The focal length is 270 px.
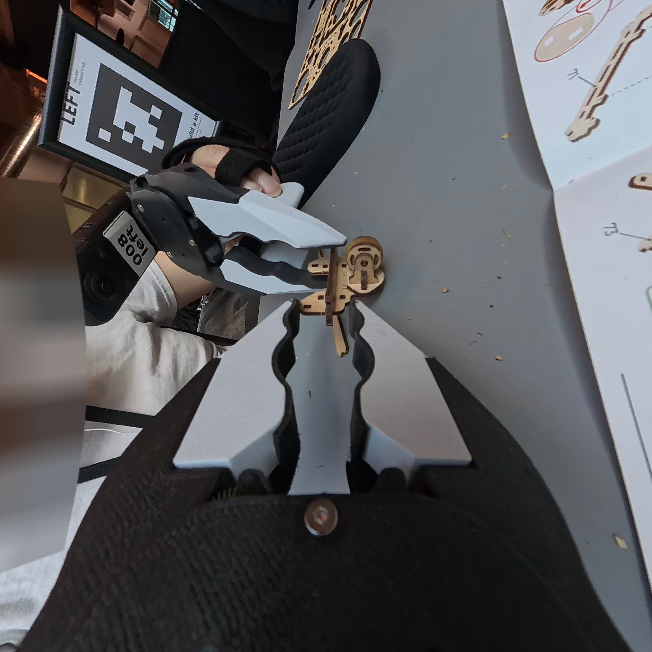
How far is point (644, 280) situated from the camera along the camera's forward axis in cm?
7.5

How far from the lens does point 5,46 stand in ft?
11.910

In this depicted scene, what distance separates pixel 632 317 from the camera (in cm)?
7.5

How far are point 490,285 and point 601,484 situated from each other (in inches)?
2.87

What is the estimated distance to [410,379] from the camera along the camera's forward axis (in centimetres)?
8.5

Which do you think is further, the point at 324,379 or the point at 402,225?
the point at 324,379

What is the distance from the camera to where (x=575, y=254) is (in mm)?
88

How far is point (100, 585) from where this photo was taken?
45mm

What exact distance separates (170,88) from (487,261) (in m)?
0.808

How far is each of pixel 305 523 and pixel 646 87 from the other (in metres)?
0.153

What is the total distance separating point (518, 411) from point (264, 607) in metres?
0.096

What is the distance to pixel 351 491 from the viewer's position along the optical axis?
0.146 m

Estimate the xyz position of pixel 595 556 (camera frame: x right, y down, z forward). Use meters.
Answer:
(0.074, 0.063, 0.075)

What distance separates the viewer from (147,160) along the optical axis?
0.641 m

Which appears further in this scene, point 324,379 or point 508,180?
point 324,379

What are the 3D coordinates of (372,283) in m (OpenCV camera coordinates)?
(0.025, -0.024, 0.151)

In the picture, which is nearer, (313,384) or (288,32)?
(313,384)

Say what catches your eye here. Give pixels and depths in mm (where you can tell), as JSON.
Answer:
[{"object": "assembly", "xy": [340, 282], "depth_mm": 156}, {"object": "cut-out plywood sheet", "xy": [328, 46]}]
